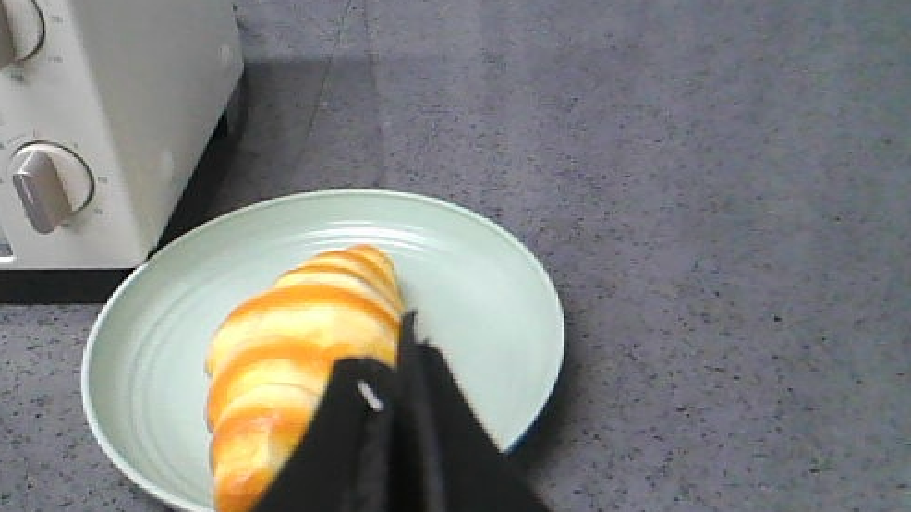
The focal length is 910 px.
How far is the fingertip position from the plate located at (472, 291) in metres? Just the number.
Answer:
0.300
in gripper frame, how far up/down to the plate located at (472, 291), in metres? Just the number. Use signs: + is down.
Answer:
0.123
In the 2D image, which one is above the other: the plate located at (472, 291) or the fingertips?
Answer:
the plate located at (472, 291)
